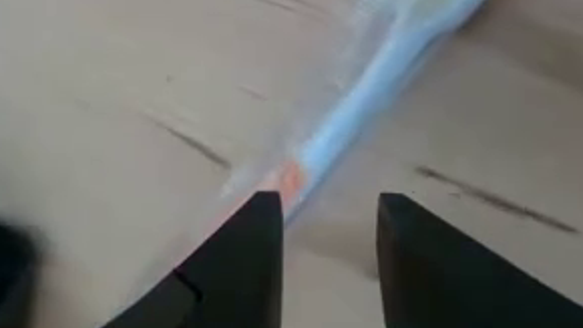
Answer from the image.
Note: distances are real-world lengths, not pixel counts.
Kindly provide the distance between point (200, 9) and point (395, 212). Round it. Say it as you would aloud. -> Six centimetres.
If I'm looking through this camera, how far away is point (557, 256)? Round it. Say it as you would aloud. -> Eleven centimetres.
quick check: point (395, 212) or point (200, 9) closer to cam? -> Point (395, 212).
